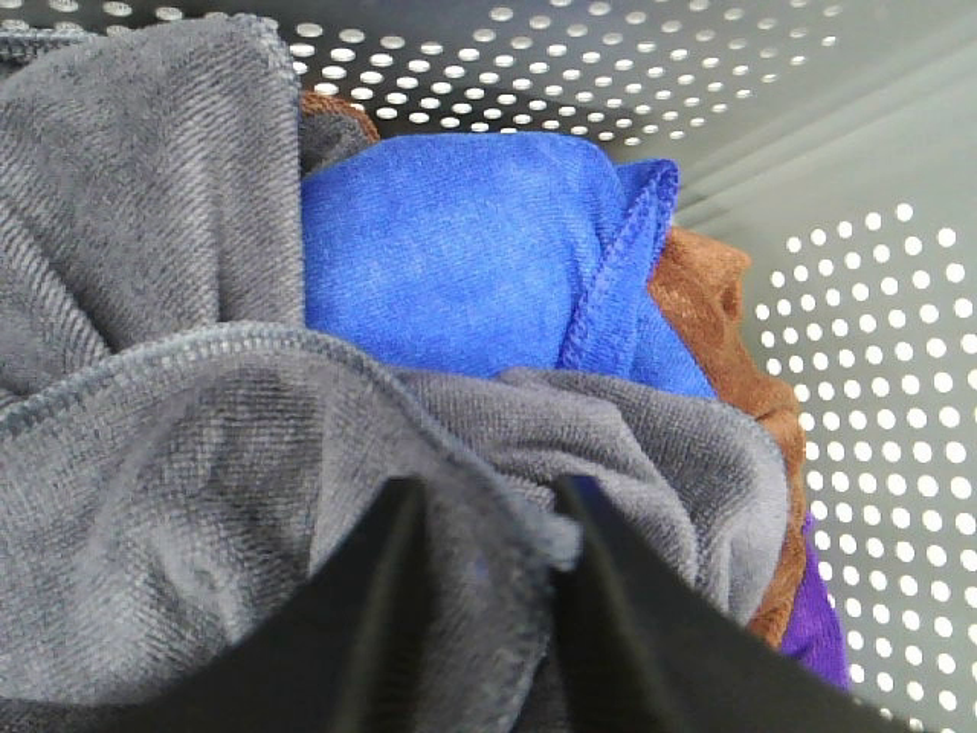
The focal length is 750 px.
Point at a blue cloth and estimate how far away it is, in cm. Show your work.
Pixel: (477, 255)
Edge pixels: (501, 370), (522, 133)
Apparent size = sqrt((522 - 501)^2 + (370 - 133)^2) = 238 px
True size ≈ 6.4 cm
Distance = focal length * true size / apparent size = 750 * 6.4 / 238 = 20.2 cm
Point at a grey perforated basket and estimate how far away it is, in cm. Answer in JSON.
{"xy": [815, 121], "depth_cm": 23.1}
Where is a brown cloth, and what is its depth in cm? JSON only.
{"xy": [696, 283], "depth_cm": 24.2}
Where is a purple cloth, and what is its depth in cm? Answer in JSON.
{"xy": [812, 640], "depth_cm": 24.6}
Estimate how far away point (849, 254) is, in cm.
24.2
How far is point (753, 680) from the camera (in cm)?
6.6
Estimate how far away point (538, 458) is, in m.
0.167
